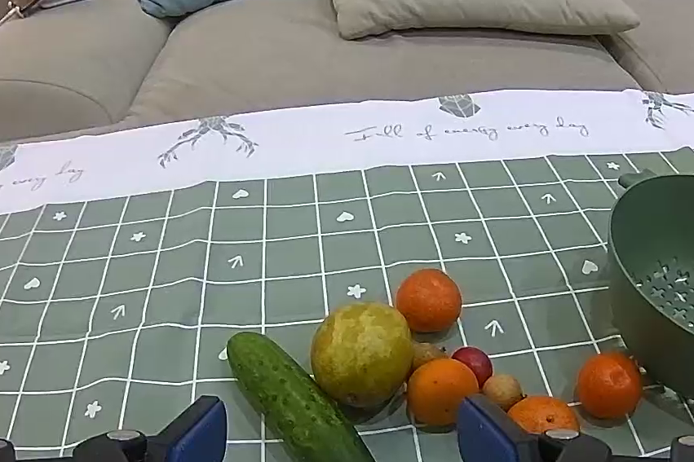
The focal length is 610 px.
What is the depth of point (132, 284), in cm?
48.7
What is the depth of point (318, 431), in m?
0.336
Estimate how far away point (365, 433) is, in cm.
37.3
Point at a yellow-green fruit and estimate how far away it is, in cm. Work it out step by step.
Location: (362, 349)
Endpoints: (361, 304), (361, 407)
Size in the image = 407 − 304 = 103 px
Actual size ≈ 6.3 cm
Depth = focal length × actual size / size in the image = 610 × 6.3 / 103 = 37.3 cm
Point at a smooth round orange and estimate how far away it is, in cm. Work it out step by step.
Location: (439, 386)
Endpoints: (414, 420), (461, 362)
Size in the image = √((461 − 414)² + (420 − 362)²) = 75 px
Actual size ≈ 4.5 cm
Depth = focal length × actual size / size in the image = 610 × 4.5 / 75 = 36.6 cm
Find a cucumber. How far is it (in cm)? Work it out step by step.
Location: (317, 433)
Endpoints: (282, 439), (330, 400)
Size in the image = √((330 − 282)² + (439 − 400)²) = 62 px
Actual size ≈ 3.7 cm
Depth = focal length × actual size / size in the image = 610 × 3.7 / 62 = 36.4 cm
